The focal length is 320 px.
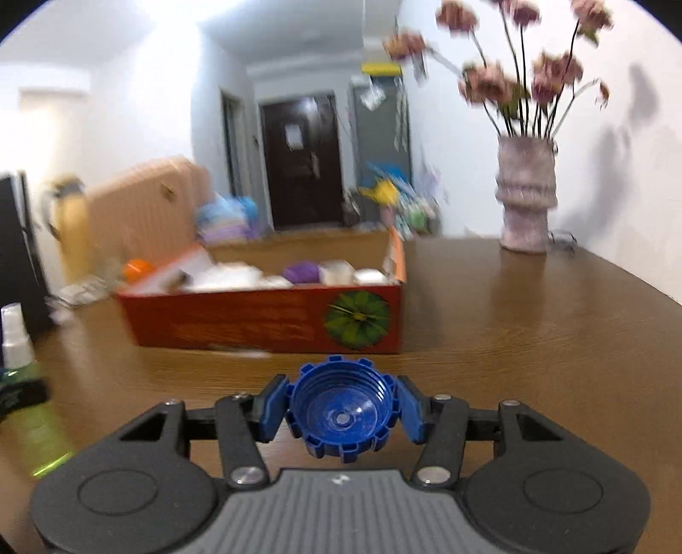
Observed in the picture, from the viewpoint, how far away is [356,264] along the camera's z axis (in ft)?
1.623

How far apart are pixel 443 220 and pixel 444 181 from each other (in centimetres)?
26.6

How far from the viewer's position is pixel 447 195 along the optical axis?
1.806m

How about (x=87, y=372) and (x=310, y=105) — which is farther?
(x=310, y=105)

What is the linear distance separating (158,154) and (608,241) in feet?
10.739

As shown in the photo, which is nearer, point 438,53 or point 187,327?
point 187,327

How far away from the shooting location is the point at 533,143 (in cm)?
46.1

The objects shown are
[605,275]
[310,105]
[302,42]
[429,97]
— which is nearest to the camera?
[605,275]

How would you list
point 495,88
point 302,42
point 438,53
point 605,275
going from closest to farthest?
point 495,88 < point 605,275 < point 438,53 < point 302,42

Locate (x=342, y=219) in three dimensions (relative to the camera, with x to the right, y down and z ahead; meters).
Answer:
(-0.027, -1.373, 4.824)

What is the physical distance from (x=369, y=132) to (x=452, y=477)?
3.211 metres

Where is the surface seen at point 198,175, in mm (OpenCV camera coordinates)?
(-320, -291, 603)

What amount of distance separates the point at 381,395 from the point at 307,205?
493.6cm

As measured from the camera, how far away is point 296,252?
0.499 meters

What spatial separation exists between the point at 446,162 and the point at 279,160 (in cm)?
346.0

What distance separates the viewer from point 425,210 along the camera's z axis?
2.003 m

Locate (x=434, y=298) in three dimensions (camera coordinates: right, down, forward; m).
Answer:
(0.120, -0.012, 0.405)

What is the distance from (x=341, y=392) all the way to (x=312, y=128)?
16.249 feet

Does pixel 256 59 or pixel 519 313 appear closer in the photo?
pixel 519 313

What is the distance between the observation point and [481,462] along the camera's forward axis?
17.0 cm

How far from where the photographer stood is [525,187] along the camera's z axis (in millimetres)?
508

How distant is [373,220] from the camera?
3160mm

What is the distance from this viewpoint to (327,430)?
0.128 metres
